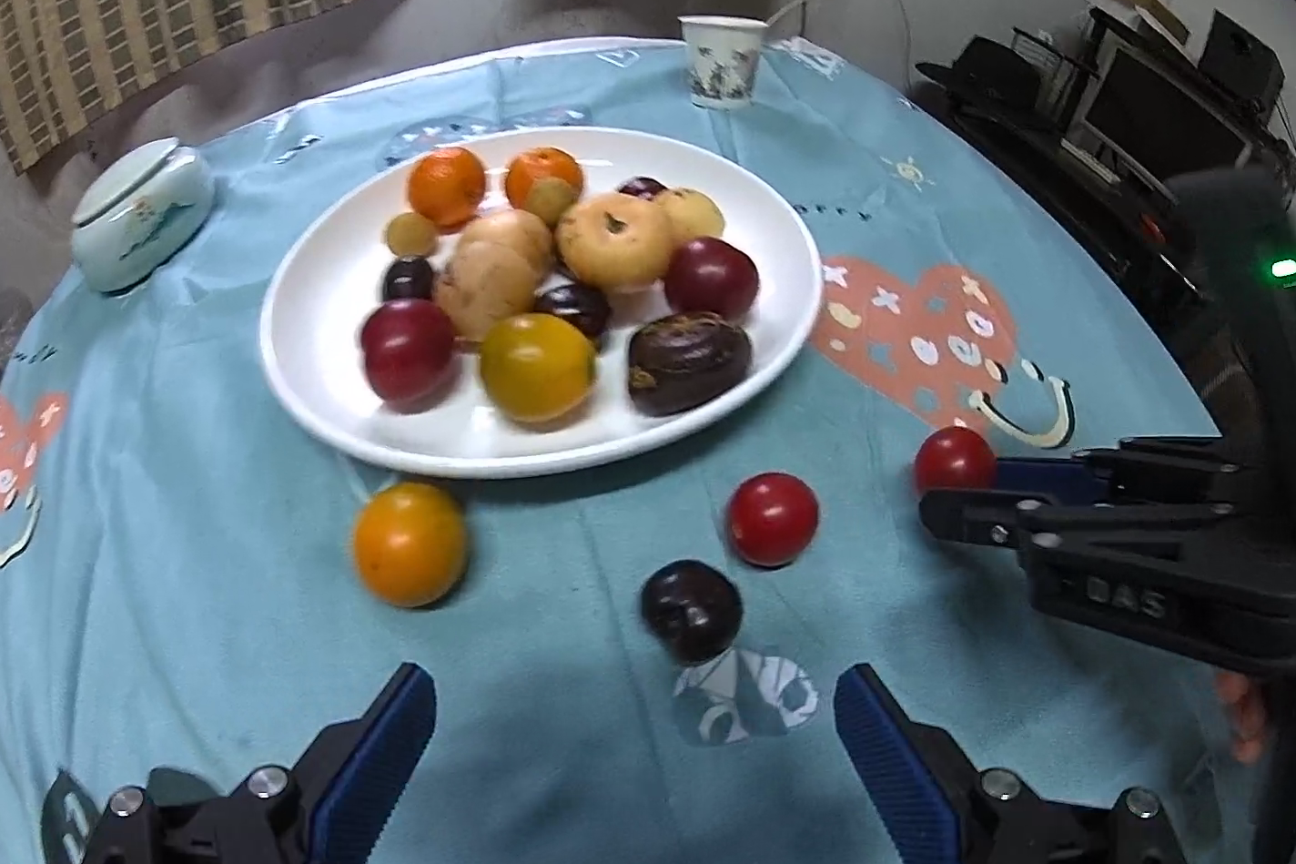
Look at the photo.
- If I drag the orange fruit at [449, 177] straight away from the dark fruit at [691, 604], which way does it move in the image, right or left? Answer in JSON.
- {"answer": "left"}
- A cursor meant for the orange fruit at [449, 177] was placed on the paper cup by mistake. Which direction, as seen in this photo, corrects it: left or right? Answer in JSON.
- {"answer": "left"}
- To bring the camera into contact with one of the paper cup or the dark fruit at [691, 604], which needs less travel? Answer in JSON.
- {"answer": "the dark fruit"}
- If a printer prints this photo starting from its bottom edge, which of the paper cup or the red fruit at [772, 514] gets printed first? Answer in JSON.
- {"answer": "the red fruit"}
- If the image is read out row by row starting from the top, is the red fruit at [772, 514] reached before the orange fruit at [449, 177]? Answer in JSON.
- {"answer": "no"}
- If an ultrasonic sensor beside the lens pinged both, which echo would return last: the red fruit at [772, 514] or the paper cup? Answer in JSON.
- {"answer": "the paper cup"}
